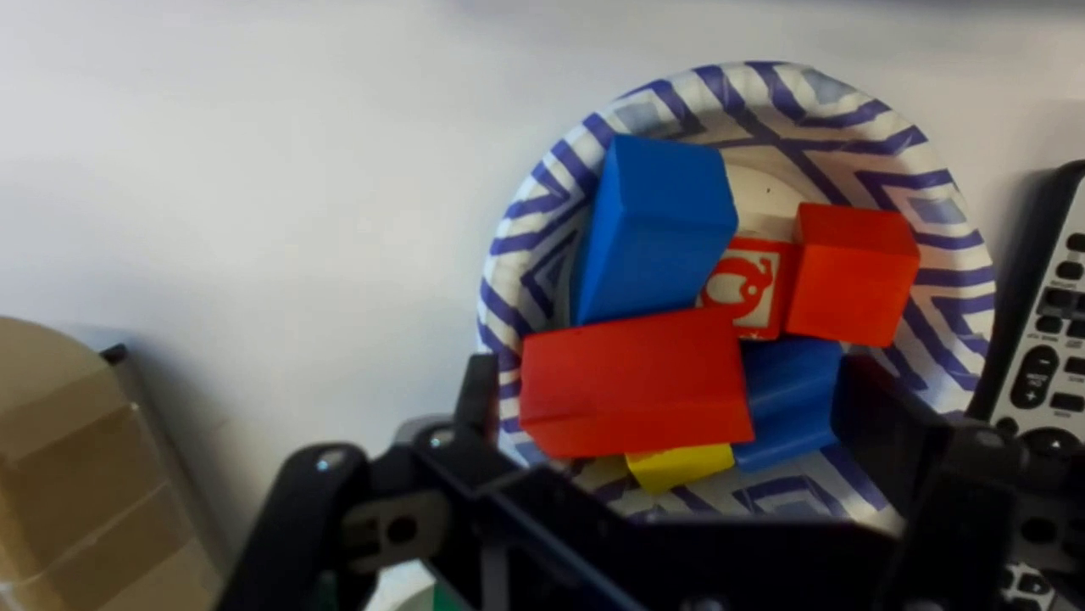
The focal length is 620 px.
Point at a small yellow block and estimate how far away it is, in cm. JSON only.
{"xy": [681, 465], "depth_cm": 19.0}
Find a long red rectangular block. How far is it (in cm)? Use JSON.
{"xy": [631, 383], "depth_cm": 16.7}
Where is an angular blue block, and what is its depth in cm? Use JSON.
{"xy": [662, 225], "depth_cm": 15.8}
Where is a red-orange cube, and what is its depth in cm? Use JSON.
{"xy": [853, 276], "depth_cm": 17.6}
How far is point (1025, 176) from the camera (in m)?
0.205
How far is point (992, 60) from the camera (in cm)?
19.6
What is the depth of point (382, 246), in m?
0.209
